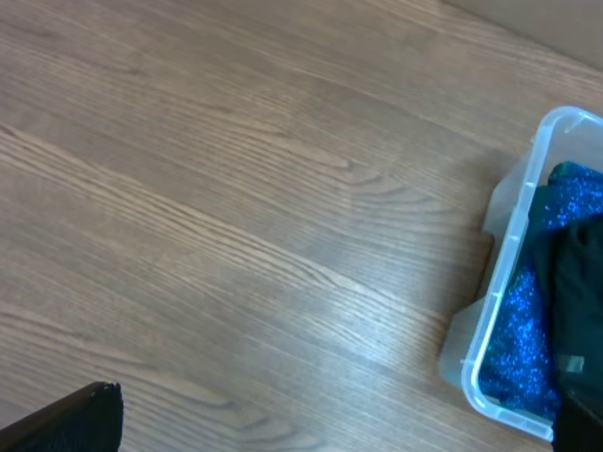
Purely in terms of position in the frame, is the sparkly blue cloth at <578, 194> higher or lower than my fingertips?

higher

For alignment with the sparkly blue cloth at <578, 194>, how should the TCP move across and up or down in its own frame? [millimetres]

213 right, then 56 down

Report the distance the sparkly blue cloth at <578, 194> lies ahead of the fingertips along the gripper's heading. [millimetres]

305

